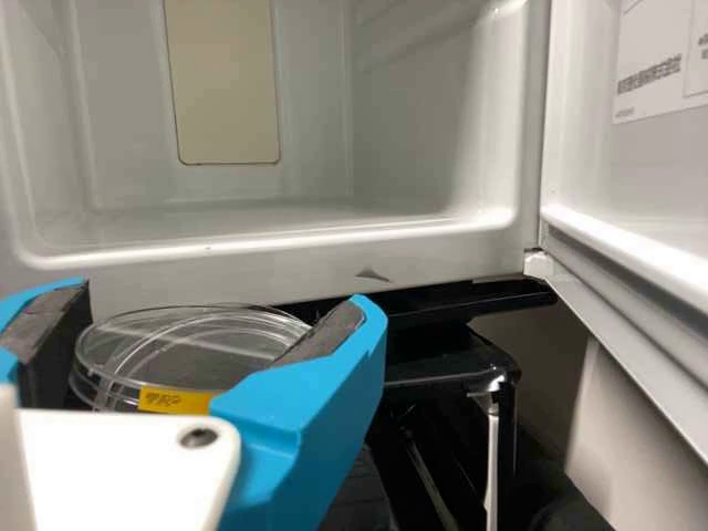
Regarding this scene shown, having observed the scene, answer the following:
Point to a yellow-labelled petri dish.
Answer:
[189,352]

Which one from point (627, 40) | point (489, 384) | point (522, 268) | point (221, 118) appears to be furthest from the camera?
point (221, 118)

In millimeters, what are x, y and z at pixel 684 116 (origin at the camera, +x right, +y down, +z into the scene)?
(87, -39, 132)

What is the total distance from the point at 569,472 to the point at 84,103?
1.656 feet

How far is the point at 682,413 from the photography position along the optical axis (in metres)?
0.129

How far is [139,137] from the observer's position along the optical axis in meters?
0.474

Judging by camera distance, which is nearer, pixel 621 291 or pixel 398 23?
pixel 621 291

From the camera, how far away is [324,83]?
0.522 metres

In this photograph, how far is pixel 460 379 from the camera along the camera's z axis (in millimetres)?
268

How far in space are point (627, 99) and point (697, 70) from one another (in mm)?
52

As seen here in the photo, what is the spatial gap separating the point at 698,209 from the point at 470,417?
0.221m

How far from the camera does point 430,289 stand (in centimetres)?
30.9

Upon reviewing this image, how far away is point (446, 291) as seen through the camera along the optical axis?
0.308 m

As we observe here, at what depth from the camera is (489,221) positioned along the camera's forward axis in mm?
315

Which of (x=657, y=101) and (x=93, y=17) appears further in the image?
(x=93, y=17)

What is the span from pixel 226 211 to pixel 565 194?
31.8 centimetres

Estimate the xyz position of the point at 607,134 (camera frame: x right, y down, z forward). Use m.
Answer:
(0.099, -0.051, 0.196)

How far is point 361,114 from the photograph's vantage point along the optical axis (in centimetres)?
51.8
